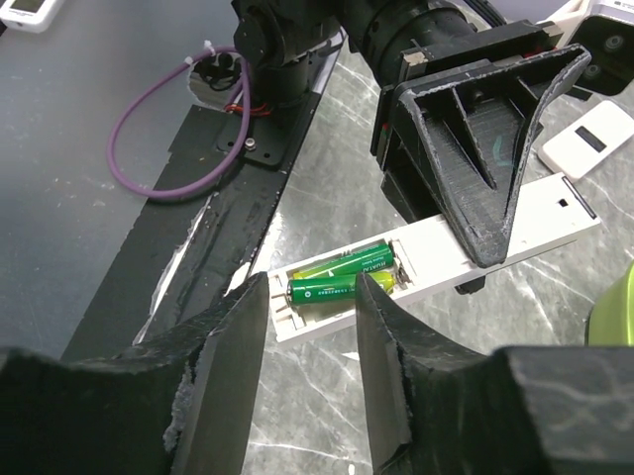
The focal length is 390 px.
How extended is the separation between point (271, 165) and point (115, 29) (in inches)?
10.60

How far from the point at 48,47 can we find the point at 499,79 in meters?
0.497

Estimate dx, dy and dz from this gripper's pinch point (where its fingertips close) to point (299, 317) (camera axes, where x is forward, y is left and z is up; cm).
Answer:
(0.5, 0.4, -1.4)

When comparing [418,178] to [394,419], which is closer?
[394,419]

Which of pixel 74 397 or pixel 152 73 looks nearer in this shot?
pixel 74 397

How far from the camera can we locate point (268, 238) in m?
0.379

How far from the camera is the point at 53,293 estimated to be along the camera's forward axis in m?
0.336

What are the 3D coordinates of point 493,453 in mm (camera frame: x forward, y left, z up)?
(34, -15, -19)

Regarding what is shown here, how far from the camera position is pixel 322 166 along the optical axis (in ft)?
1.370

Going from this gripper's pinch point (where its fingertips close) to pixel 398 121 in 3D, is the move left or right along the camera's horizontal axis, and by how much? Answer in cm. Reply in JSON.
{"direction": "right", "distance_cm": 4.0}

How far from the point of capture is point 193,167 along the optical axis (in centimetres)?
39.6

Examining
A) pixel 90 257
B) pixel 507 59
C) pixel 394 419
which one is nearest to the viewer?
pixel 394 419

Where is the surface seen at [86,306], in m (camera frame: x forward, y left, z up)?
(0.334, 0.205, -0.061)

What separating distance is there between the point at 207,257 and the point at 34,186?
0.609ft

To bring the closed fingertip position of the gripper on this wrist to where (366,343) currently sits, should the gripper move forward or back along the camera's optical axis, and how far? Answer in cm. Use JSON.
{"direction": "back", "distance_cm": 4.2}

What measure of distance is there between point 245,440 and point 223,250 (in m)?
0.271

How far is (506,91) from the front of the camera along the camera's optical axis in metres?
0.189

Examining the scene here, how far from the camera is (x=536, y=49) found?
195 mm

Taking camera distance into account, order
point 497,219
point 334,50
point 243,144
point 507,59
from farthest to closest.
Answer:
point 334,50, point 243,144, point 507,59, point 497,219

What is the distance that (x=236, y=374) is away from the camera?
9.8cm

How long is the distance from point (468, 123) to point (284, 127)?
0.913ft

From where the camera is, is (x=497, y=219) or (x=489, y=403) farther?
(x=497, y=219)

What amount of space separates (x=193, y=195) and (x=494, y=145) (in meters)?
0.293

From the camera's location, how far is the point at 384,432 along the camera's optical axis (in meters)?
0.073

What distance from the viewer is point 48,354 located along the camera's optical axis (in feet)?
1.040

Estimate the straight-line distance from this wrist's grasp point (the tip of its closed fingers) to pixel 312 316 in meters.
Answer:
0.015

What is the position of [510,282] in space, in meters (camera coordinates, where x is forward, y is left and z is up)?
(0.385, -0.185, -0.047)
